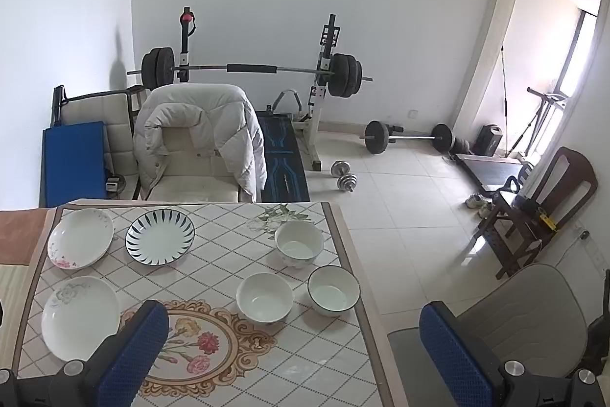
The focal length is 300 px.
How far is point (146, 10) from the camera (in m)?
1.65
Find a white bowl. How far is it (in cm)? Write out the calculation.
Position in the image: (265, 298)
Endpoints: (236, 298), (292, 298)
Span in the image = 292 - 236 = 56 px
Real span ~ 11.7 cm
Distance from the camera = focal length * real span / span in the image = 300 * 11.7 / 56 = 62.7 cm
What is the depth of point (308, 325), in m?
0.60
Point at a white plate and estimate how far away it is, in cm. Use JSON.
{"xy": [80, 240], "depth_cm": 65.3}
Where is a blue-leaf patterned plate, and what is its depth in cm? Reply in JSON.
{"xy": [158, 238], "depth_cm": 70.1}
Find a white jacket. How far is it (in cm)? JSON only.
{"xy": [218, 114], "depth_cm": 115.2}
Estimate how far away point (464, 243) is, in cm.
186.2
